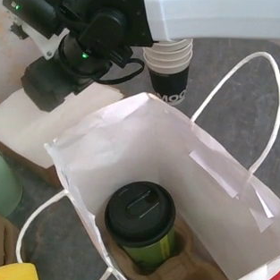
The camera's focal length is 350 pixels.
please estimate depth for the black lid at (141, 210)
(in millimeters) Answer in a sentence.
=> The black lid at (141, 210) appears at a camera distance of 428 mm.
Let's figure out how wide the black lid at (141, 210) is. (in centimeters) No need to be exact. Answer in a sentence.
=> The black lid at (141, 210) is approximately 8 cm in width.
